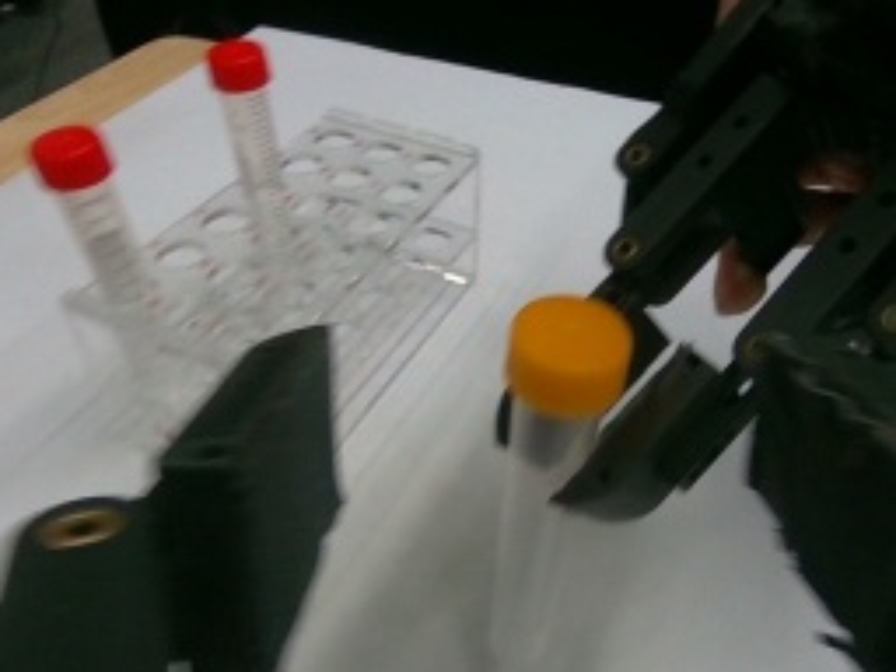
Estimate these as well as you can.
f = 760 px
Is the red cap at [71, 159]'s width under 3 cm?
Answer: Yes.
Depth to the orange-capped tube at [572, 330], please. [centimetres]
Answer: 13.0
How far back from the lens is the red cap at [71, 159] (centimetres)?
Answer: 21.2
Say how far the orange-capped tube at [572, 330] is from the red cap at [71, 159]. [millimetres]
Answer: 162
